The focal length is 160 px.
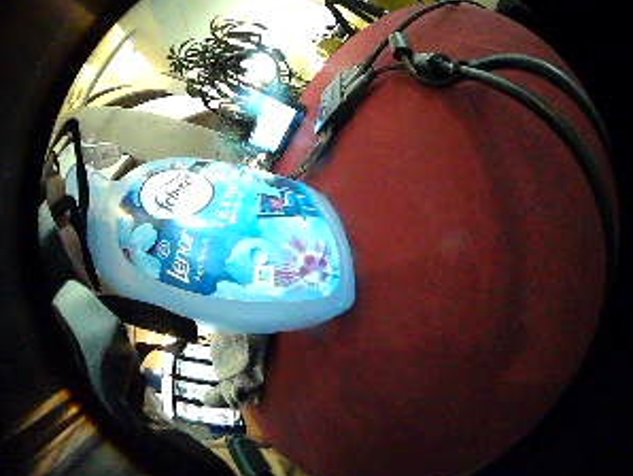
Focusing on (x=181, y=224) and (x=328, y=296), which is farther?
(x=328, y=296)

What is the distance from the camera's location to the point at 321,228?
75mm

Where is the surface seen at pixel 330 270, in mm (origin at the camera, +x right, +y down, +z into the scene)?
(6, 15, 70)

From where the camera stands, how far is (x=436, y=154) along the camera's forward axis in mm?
43

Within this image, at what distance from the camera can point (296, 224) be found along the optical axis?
0.071 meters

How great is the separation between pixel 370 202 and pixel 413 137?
36 mm

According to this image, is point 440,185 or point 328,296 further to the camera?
point 328,296

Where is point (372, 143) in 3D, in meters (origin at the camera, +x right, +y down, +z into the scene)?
(0.031, -0.053, 0.077)

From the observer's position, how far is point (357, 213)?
8.0cm

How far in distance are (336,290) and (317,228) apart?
0.029 meters

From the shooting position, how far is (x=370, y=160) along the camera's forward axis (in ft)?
0.251

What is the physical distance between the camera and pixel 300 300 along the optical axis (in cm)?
6.2

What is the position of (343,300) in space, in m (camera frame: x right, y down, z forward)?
(0.011, 0.028, 0.068)

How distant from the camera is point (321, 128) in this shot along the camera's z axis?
0.126m

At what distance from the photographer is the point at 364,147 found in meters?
0.083

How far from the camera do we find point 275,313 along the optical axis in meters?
0.056

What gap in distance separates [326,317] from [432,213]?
0.200ft

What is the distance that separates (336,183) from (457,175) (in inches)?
3.00

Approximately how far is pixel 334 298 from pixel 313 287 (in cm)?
1.1

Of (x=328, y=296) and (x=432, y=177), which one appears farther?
(x=328, y=296)
